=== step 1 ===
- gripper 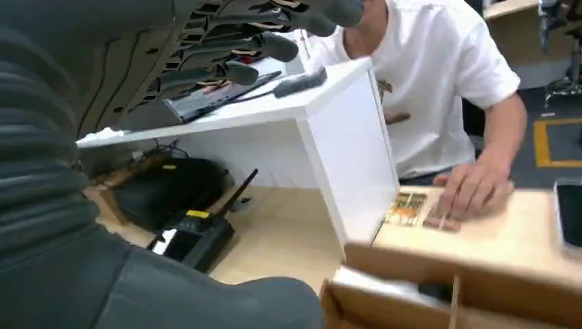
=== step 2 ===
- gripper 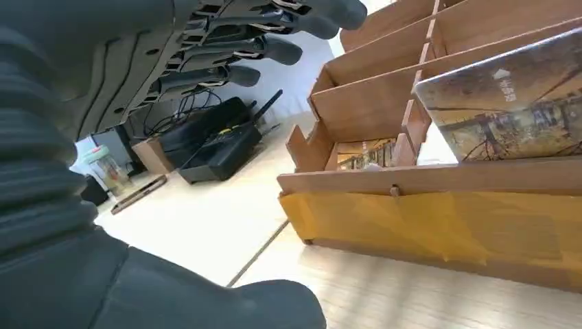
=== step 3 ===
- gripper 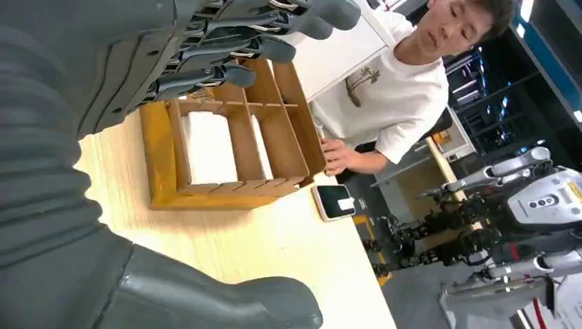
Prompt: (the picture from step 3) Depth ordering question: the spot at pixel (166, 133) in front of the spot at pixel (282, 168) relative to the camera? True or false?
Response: True

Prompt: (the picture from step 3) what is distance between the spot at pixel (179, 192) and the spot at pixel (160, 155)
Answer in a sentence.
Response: Taking depth into account, the spot at pixel (179, 192) and the spot at pixel (160, 155) are 5.1 cm apart.

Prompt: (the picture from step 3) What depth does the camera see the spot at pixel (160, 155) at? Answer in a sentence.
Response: Judging by eye, the spot at pixel (160, 155) is 31.6 cm from the camera.

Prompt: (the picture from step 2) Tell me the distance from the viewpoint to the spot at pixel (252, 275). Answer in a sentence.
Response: The depth of the spot at pixel (252, 275) is 24.9 cm.

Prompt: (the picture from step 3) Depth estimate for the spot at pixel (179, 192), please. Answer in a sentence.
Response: The distance from the camera to the spot at pixel (179, 192) is 29.5 cm.

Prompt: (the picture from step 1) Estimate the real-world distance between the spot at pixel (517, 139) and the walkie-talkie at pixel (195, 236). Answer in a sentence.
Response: The spot at pixel (517, 139) and the walkie-talkie at pixel (195, 236) are 61.5 cm apart.

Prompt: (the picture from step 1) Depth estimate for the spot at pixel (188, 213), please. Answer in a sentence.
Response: Judging by eye, the spot at pixel (188, 213) is 61.9 cm from the camera.

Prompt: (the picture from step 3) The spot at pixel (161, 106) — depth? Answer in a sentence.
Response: The camera sees the spot at pixel (161, 106) at a depth of 31.8 cm.

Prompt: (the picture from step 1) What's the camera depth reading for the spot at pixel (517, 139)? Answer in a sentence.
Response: The spot at pixel (517, 139) appears at a camera distance of 53.5 cm.

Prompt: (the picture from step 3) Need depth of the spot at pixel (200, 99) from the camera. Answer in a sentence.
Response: The estimated depth of the spot at pixel (200, 99) from the camera is 31.9 cm.

